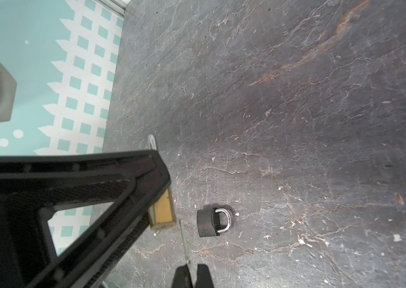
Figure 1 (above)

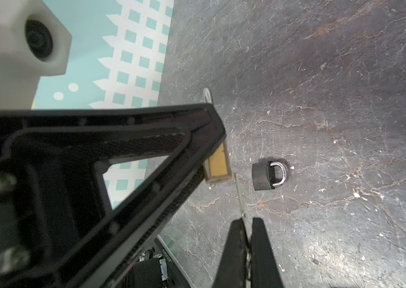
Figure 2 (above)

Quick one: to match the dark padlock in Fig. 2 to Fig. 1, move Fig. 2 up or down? down
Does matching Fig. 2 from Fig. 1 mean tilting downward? yes
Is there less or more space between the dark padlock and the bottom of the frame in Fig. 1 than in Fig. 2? less
